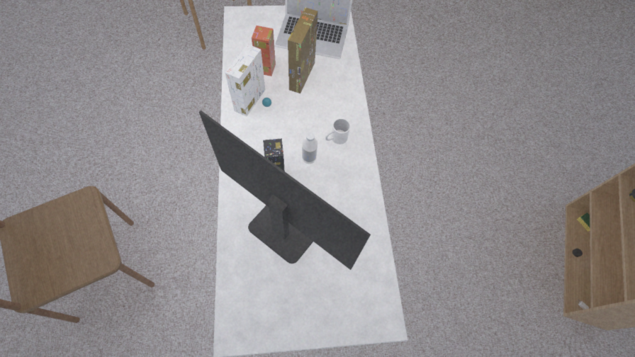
Order the bottle near <309, 149> and the laptop near <327, 27> by distance to the camera: which is closest?
the bottle
Distance of the box near <246, 79> from the lens?
4.7 feet
What depth does the camera see point <288, 338> at?
4.0 feet
Which object, point <205, 269> or point <332, 282>, has more distance to the camera?
point <205, 269>
Let me know the depth of point <264, 87>.
5.3 feet
